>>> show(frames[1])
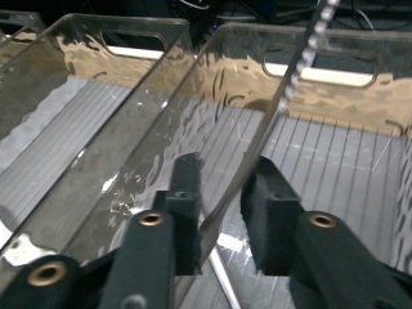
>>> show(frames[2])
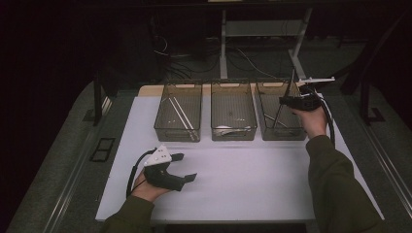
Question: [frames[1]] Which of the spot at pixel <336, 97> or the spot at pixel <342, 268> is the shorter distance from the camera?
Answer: the spot at pixel <342, 268>

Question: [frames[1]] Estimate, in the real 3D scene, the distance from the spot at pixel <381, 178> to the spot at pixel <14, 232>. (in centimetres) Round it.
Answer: 24 cm

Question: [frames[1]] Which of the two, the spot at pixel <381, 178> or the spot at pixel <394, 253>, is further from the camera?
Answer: the spot at pixel <381, 178>

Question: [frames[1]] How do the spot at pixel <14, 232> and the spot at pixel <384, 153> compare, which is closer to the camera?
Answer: the spot at pixel <14, 232>

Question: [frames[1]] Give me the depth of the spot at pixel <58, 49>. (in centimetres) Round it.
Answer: 30 cm

